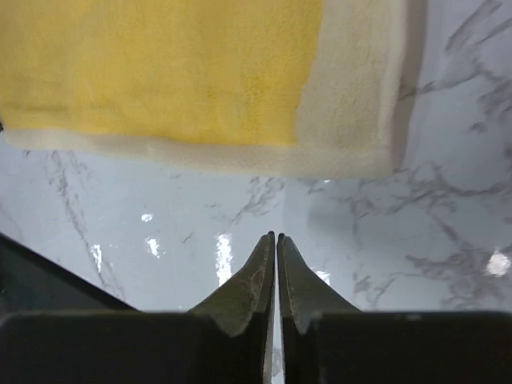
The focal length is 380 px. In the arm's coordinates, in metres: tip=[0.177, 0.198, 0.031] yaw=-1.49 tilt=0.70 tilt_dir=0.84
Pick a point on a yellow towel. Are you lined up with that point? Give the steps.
Yellow towel: pixel (251, 65)
Going straight down, the gripper lands at: (300, 222)
Offset right in the image ≈ -0.021 m
Offset up in the image ≈ 0.065 m
Image right, in the arm's axes = (cos(yaw), sin(yaw)) = (cos(-1.49), sin(-1.49)) = (0.081, -0.997)
Image up, in the arm's axes = (-sin(yaw), cos(yaw)) = (0.997, 0.081)
Move = offset right × image right + offset up × image up = -0.021 × (0.081, -0.997) + 0.065 × (0.997, 0.081) = (0.063, 0.026) m
Goal = tip + move = (0.177, 0.198) + (0.063, 0.026) = (0.240, 0.224) m
Length of the move = √(0.063² + 0.026²) = 0.068 m
Lined up (within 0.02 m)? 0.068 ≥ 0.02, so no
